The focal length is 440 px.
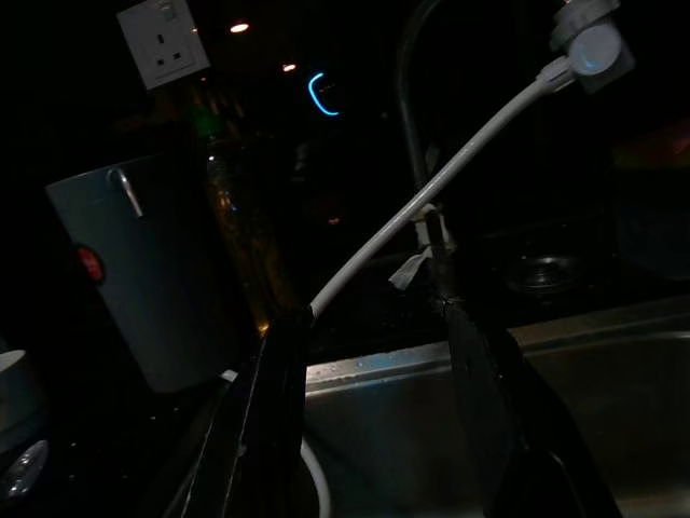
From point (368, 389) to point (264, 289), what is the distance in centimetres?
15.2

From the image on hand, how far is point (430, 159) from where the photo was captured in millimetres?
467

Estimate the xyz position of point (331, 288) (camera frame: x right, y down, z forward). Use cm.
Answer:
(-1.2, 3.4, 36.7)

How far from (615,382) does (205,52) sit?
510 mm

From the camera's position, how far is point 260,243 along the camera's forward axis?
0.464 m

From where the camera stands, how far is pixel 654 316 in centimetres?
39.5

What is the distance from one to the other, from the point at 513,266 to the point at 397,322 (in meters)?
0.147

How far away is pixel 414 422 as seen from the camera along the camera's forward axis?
0.439m

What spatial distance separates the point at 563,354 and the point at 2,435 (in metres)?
0.569

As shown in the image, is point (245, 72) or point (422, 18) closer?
point (422, 18)

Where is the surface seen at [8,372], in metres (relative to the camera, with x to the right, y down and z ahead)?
(-0.353, 0.131, 0.453)

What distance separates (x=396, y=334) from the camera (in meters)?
0.474

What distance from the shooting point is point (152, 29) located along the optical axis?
0.447m

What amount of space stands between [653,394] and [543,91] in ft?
0.966

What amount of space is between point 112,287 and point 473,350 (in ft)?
1.424

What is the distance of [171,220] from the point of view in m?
0.438

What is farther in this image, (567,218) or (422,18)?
(567,218)

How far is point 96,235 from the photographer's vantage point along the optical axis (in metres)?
0.412

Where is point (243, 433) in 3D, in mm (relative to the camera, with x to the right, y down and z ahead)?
(-16, 28, 66)

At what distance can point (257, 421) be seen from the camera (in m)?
0.068
